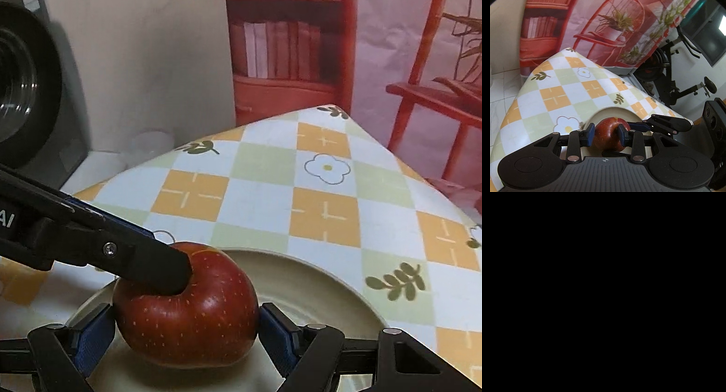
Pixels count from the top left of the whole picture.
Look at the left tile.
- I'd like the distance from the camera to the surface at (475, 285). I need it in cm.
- 21.5 cm
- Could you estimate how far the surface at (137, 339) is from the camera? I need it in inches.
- 4.6 in
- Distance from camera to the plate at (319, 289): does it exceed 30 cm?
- No
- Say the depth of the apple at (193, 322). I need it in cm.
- 11.5 cm
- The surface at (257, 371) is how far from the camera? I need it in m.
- 0.171 m
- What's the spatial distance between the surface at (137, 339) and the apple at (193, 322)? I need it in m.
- 0.023 m
